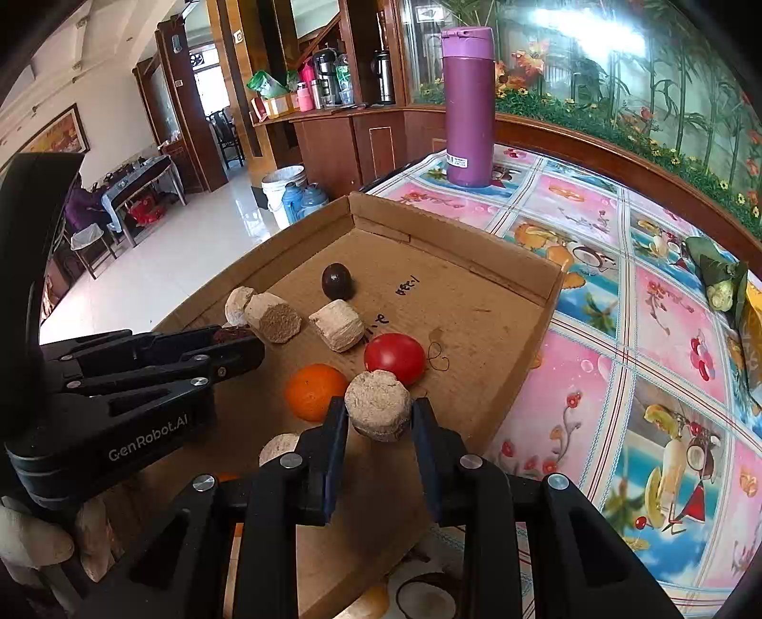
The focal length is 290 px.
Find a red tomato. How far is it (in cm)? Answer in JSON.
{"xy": [395, 353], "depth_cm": 14.7}
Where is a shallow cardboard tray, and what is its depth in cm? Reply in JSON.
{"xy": [480, 297], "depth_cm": 19.9}
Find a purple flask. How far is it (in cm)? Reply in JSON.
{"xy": [469, 97], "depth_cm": 24.5}
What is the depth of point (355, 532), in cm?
11.4
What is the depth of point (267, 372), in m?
0.177
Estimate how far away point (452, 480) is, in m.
0.071
